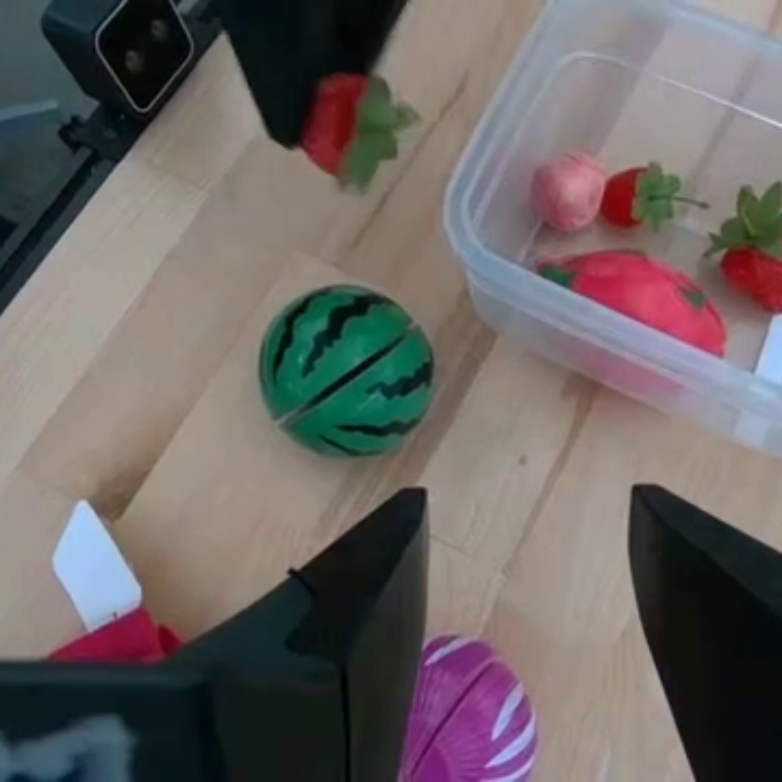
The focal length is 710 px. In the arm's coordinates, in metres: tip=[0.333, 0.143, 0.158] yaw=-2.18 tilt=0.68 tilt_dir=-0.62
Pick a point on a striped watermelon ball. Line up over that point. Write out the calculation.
Striped watermelon ball: at (344, 372)
Going straight down, the gripper lands at: (482, 580)
Offset right in the image ≈ -0.047 m
Offset up in the image ≈ 0.060 m
Image right, in the arm's axes = (cos(yaw), sin(yaw)) = (cos(-2.18), sin(-2.18)) = (-0.572, -0.820)
Image up, in the arm's axes = (-sin(yaw), cos(yaw)) = (0.820, -0.572)
Move = offset right × image right + offset up × image up = -0.047 × (-0.572, -0.820) + 0.060 × (0.820, -0.572) = (0.076, 0.004) m
Goal = tip + move = (0.333, 0.143) + (0.076, 0.004) = (0.409, 0.147) m
Length of the move = √(0.076² + 0.004²) = 0.076 m
Lined up already (within 0.02 m)? 0.076 ≥ 0.02, so no
